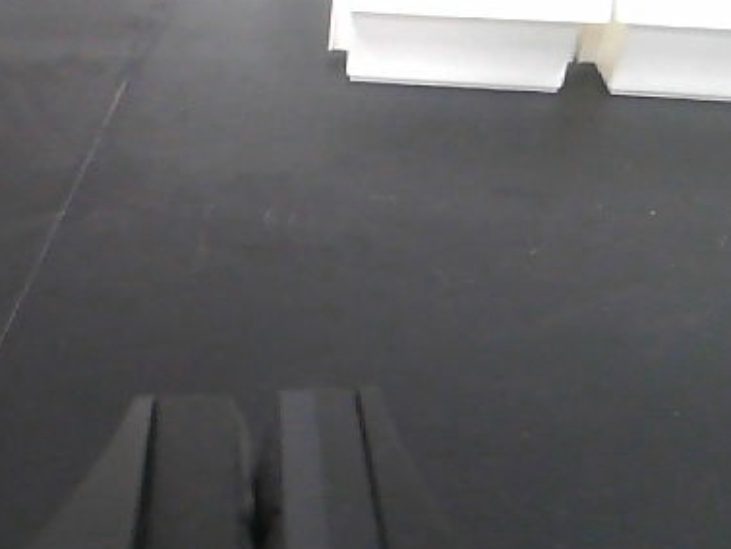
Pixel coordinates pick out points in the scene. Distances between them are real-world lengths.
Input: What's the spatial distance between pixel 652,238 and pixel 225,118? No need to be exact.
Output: 229 mm
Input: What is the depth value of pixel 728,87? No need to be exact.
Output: 588 mm
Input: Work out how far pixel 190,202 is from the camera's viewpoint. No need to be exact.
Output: 448 mm
